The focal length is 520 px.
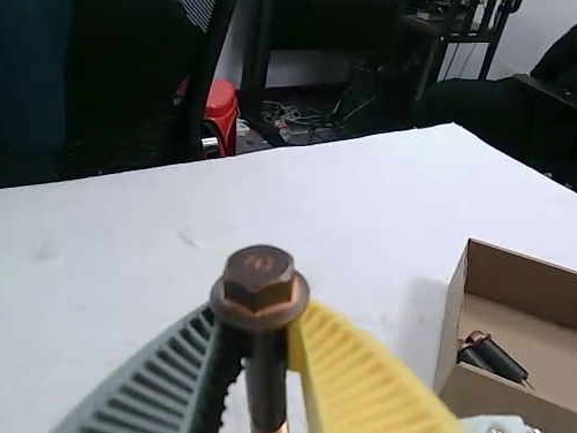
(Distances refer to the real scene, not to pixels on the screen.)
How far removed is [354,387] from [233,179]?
1.870ft

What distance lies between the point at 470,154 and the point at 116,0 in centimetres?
56.0

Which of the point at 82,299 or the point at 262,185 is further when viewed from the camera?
the point at 262,185

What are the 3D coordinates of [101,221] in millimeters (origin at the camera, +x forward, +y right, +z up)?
(541, -194, -5)

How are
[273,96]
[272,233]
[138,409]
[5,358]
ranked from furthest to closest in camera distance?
[273,96], [272,233], [5,358], [138,409]

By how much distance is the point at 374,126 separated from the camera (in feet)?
7.951

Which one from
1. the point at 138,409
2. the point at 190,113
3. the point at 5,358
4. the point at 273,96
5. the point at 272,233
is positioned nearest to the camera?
the point at 138,409

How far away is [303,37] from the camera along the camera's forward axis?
248.0 cm

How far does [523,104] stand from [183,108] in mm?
1222

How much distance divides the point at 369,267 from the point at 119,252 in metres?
0.252

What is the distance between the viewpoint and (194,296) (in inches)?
18.67

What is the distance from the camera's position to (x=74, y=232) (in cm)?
52.3

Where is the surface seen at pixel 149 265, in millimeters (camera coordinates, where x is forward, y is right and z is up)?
(494, -132, -46)

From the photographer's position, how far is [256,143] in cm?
218.7

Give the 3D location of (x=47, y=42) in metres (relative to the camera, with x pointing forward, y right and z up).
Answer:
(0.619, -0.289, 0.210)

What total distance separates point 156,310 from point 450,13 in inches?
78.00

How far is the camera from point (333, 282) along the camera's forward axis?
0.521 meters

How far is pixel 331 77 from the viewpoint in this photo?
2782 millimetres

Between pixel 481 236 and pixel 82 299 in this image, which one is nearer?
pixel 82 299

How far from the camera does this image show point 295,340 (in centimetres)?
11.3

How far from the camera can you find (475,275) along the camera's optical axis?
20.79 inches

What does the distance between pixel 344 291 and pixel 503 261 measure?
6.12 inches
